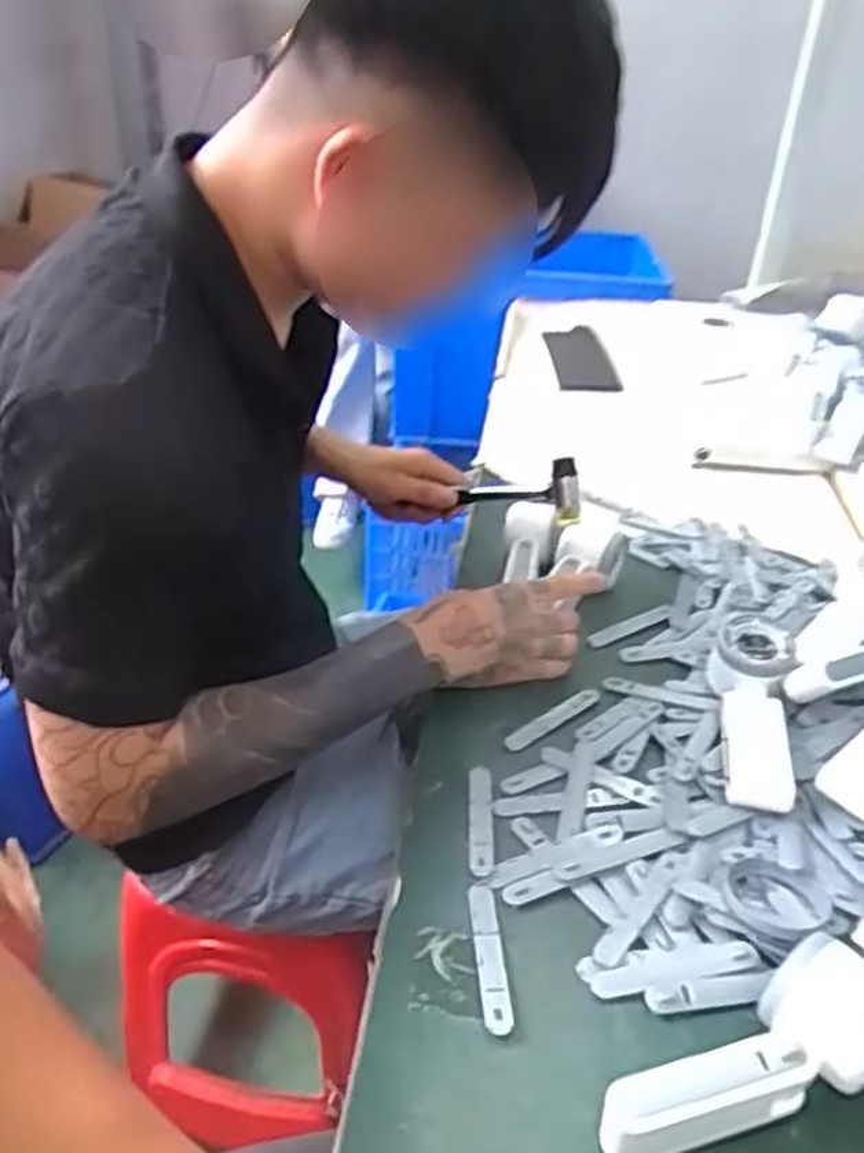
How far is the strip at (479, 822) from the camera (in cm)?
59.2
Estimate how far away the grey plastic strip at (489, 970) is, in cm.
50.6
